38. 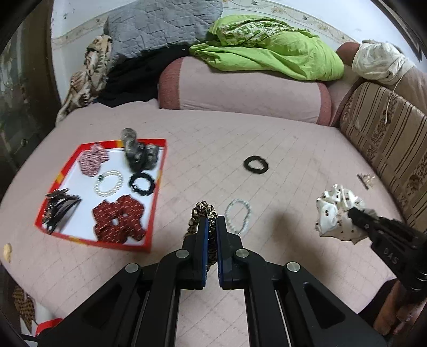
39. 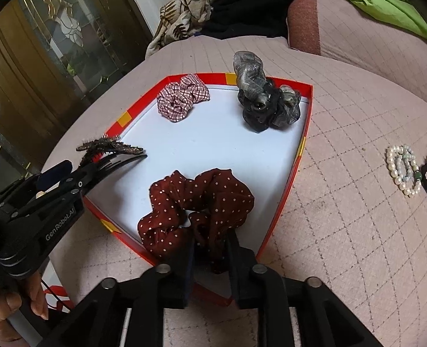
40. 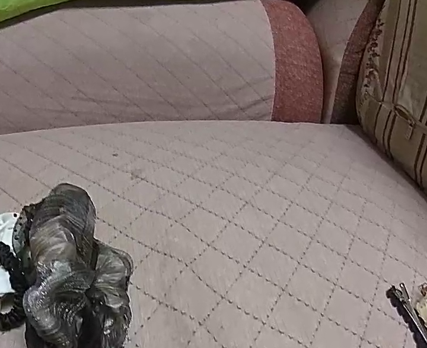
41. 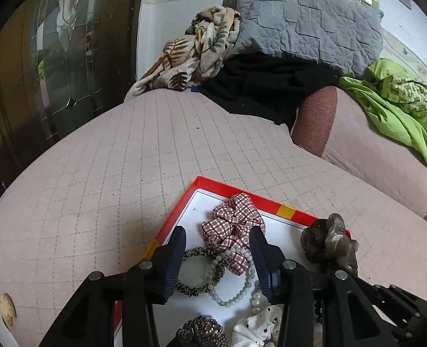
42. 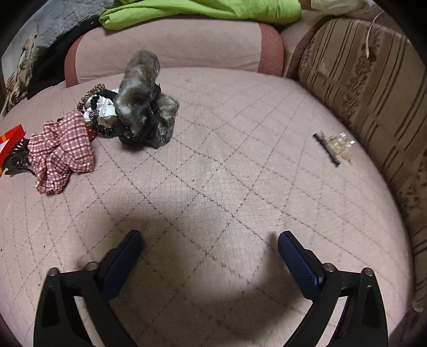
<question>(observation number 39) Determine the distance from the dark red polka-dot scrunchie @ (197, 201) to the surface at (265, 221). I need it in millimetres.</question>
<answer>59 mm</answer>
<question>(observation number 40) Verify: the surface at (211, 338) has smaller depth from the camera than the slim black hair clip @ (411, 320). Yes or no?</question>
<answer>yes</answer>
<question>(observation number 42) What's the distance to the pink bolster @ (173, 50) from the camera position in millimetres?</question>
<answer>356 mm</answer>
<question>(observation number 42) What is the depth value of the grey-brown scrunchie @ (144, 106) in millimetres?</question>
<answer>128 mm</answer>
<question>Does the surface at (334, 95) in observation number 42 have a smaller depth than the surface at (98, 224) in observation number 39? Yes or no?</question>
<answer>no</answer>
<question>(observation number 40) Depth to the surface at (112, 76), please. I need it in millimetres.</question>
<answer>498 mm</answer>
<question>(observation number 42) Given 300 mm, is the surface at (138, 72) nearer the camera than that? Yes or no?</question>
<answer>yes</answer>
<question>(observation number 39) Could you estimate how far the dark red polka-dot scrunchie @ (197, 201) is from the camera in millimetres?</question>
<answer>131 mm</answer>
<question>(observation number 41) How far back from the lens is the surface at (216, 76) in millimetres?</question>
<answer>563 mm</answer>
